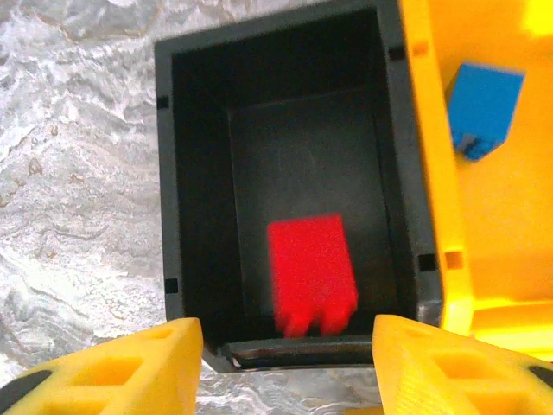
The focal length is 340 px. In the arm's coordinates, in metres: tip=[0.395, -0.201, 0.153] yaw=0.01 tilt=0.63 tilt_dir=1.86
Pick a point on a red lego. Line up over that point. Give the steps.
Red lego: pixel (314, 283)
Going straight down, the gripper lands at: (317, 301)
Error right in the image ~ -0.002 m
Error up in the image ~ 0.009 m
Image right, in the arm's axes = (cos(yaw), sin(yaw)) = (cos(0.01), sin(0.01)) = (1.000, 0.010)
Image up, in the arm's axes = (-sin(yaw), cos(yaw)) = (-0.010, 1.000)
Move = error right * image right + error up * image up = -0.002 * (1.000, 0.010) + 0.009 * (-0.010, 1.000) = (-0.002, 0.009) m
Target = tip + move = (0.395, -0.201) + (-0.002, 0.009) = (0.393, -0.192) m
Length of the move = sqrt((-0.002)**2 + 0.009**2) = 0.009 m
Already lined up (within 0.02 m)? 0.009 < 0.02, so yes
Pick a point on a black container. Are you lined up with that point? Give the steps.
Black container: pixel (287, 120)
Going straight down, the gripper lands at: (317, 301)
Error right in the image ~ -0.023 m
Error up in the image ~ 0.116 m
Image right, in the arm's axes = (cos(yaw), sin(yaw)) = (cos(0.01), sin(0.01)) = (1.000, 0.010)
Image up, in the arm's axes = (-sin(yaw), cos(yaw)) = (-0.010, 1.000)
Move = error right * image right + error up * image up = -0.023 * (1.000, 0.010) + 0.116 * (-0.010, 1.000) = (-0.024, 0.116) m
Target = tip + move = (0.395, -0.201) + (-0.024, 0.116) = (0.371, -0.085) m
Length of the move = sqrt((-0.024)**2 + 0.116**2) = 0.118 m
Lined up (within 0.02 m)? 0.118 >= 0.02, so no
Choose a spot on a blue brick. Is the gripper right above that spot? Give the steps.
Blue brick: pixel (485, 97)
Going straight down, the gripper lands at: (317, 301)
Error right in the image ~ 0.090 m
Error up in the image ~ 0.105 m
Image right, in the arm's axes = (cos(yaw), sin(yaw)) = (cos(0.01), sin(0.01)) = (1.000, 0.010)
Image up, in the arm's axes = (-sin(yaw), cos(yaw)) = (-0.010, 1.000)
Move = error right * image right + error up * image up = 0.090 * (1.000, 0.010) + 0.105 * (-0.010, 1.000) = (0.089, 0.106) m
Target = tip + move = (0.395, -0.201) + (0.089, 0.106) = (0.484, -0.095) m
Length of the move = sqrt(0.089**2 + 0.106**2) = 0.138 m
Lined up (within 0.02 m)? 0.138 >= 0.02, so no
